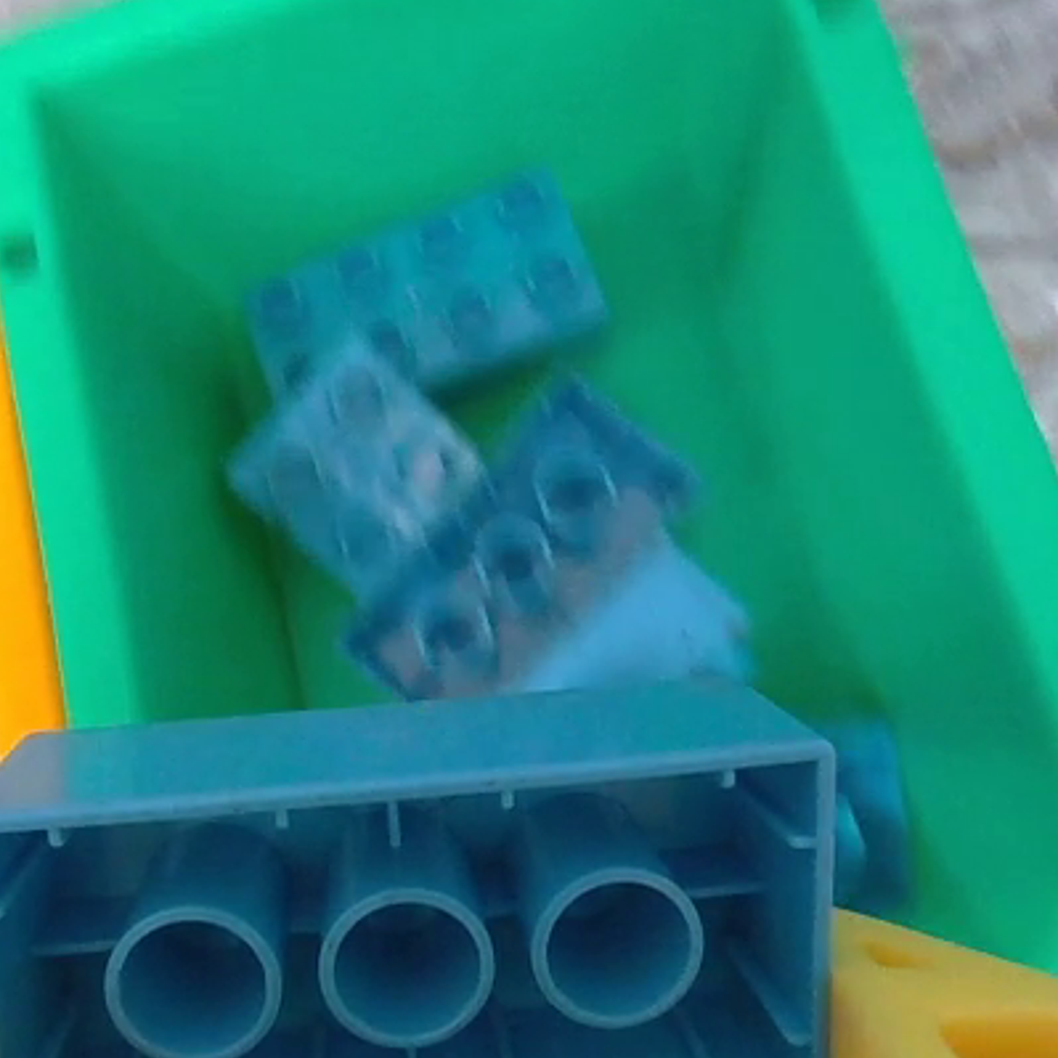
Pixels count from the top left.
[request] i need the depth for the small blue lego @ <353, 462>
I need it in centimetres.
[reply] 17.3 cm
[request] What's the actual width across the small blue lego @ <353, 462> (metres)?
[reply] 0.032 m
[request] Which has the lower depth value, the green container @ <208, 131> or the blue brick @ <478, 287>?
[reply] The green container
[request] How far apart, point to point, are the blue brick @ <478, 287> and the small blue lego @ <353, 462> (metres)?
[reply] 0.042 m
